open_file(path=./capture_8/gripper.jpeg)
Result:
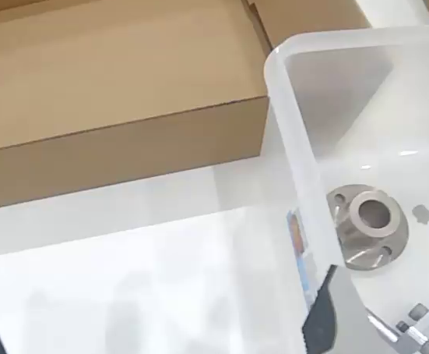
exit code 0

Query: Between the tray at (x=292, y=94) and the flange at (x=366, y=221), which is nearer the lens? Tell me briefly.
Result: That's the tray.
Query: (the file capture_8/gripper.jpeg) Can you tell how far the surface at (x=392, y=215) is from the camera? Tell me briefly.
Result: Depth: 25.2 centimeters.
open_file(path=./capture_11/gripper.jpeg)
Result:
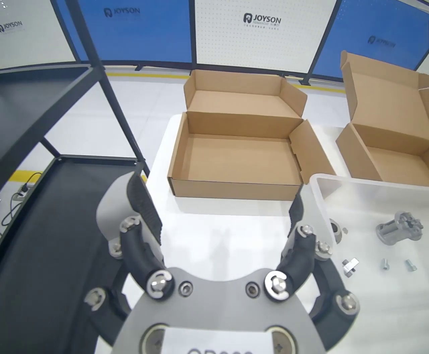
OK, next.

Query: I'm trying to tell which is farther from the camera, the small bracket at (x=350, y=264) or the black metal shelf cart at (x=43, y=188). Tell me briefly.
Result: It's the black metal shelf cart.
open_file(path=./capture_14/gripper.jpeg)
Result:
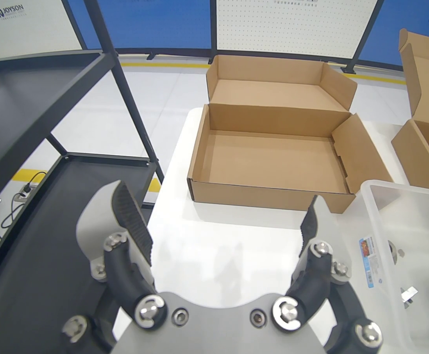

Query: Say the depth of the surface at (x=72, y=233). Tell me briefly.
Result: That's 51.2 centimeters.
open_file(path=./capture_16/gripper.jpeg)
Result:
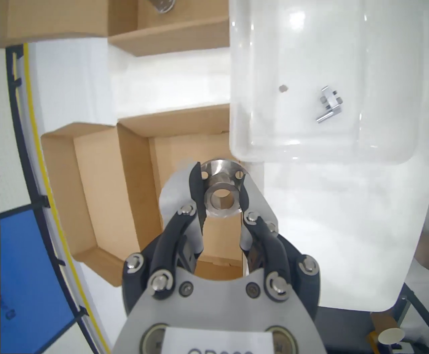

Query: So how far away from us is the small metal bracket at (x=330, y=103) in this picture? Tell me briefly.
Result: Estimated at 22.9 centimeters.
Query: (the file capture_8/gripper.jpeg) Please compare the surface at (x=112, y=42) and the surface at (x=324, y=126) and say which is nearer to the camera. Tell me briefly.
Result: The surface at (x=324, y=126), it seems.
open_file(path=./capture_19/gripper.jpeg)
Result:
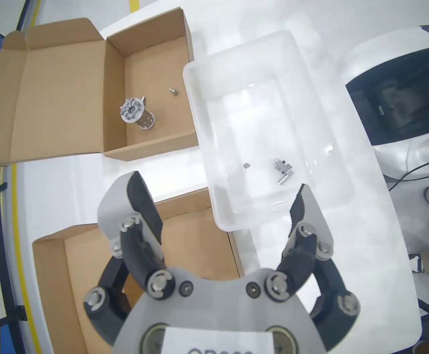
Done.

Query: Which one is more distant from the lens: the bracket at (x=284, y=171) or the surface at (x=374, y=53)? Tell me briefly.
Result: The surface at (x=374, y=53) lies farther out.
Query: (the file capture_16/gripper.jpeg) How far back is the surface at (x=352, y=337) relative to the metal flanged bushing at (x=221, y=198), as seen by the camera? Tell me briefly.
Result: Approximately 37.7 centimeters.
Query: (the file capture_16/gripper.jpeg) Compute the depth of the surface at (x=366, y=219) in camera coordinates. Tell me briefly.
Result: That's 25.9 centimeters.
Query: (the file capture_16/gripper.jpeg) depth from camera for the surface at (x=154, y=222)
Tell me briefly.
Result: I'd say 36.5 centimeters.
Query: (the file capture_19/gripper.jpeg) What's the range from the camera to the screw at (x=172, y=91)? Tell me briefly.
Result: Its depth is about 37.2 centimeters.
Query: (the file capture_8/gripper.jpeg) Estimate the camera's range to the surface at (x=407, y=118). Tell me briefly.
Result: Close to 27.1 centimeters.
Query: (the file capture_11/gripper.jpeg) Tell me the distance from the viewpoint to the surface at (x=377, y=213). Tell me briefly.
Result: I'd estimate 34.0 centimeters.
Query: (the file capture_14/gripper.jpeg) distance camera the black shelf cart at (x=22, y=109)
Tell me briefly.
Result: It's 30.8 centimeters away.
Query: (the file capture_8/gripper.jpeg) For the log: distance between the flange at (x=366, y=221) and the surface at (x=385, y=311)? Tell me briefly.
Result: Roughly 5.6 centimeters in a straight line.
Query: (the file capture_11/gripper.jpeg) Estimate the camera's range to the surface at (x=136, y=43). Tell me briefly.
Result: Depth: 163.8 centimeters.
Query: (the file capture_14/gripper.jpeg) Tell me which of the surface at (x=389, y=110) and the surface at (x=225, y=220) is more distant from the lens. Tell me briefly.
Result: It would be the surface at (x=389, y=110).
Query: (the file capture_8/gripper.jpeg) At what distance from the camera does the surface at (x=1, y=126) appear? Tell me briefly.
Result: Roughly 27.6 centimeters.
